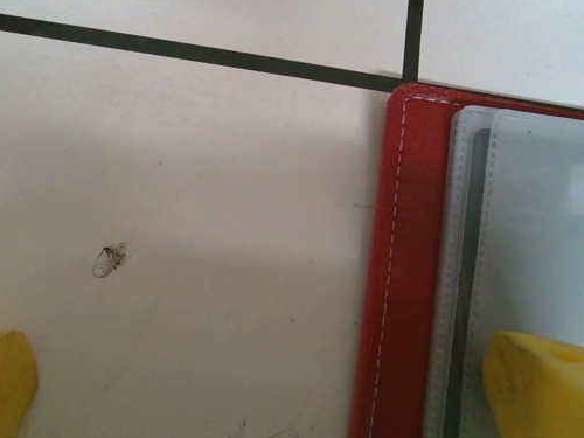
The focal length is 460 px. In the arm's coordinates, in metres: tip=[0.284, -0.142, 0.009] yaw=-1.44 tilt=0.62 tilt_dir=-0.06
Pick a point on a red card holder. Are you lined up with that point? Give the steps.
Red card holder: at (405, 256)
Spot straight below the gripper: (252, 349)
Offset right in the image ≈ 0.033 m
Offset up in the image ≈ 0.020 m
Image right, in the arm's axes = (cos(yaw), sin(yaw)) = (cos(-1.44), sin(-1.44)) = (0.130, -0.991)
Image up, in the arm's axes = (-sin(yaw), cos(yaw)) = (0.991, 0.130)
Move = offset right × image right + offset up × image up = 0.033 × (0.130, -0.991) + 0.020 × (0.991, 0.130) = (0.024, -0.030) m
Target = tip + move = (0.284, -0.142) + (0.024, -0.030) = (0.308, -0.172) m
Distance to move = √(0.024² + (-0.030)²) = 0.038 m
Lined up (within 0.02 m)? 0.038 ≥ 0.02, so no
